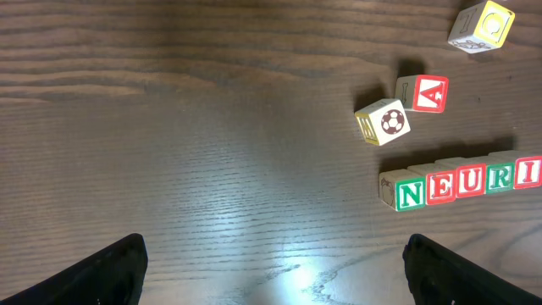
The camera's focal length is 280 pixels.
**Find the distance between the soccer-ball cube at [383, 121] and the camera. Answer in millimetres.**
About 230 millimetres.

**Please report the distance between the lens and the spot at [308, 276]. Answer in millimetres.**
About 281 millimetres.

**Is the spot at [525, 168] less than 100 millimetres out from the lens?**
No.

